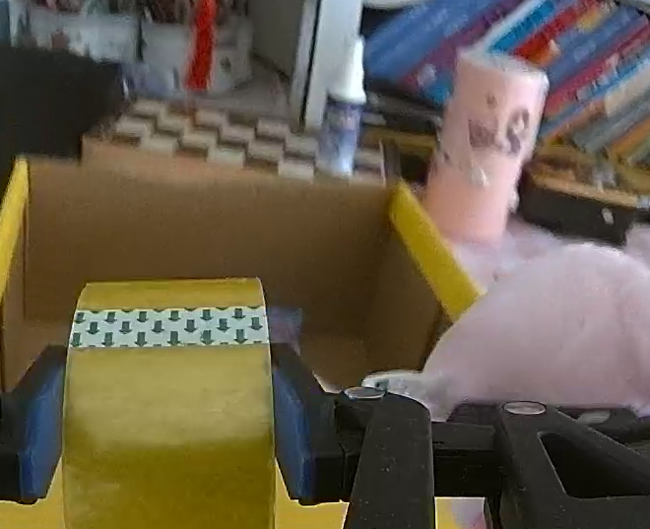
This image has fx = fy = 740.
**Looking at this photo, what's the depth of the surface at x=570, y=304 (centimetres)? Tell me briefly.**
Looking through the camera, the surface at x=570, y=304 is about 17.0 centimetres away.

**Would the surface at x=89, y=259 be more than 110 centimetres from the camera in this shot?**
nope

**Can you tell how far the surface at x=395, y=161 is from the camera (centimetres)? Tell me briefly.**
Measured from the camera, the surface at x=395, y=161 is 69.7 centimetres away.

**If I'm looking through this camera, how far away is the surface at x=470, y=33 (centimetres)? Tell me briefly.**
Along the camera's viewing axis, the surface at x=470, y=33 is 78.3 centimetres out.

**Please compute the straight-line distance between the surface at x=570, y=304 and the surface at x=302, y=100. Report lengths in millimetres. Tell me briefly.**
The distance from the surface at x=570, y=304 to the surface at x=302, y=100 is 651 millimetres.

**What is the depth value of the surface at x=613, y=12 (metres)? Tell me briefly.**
The surface at x=613, y=12 is at a depth of 0.773 metres.

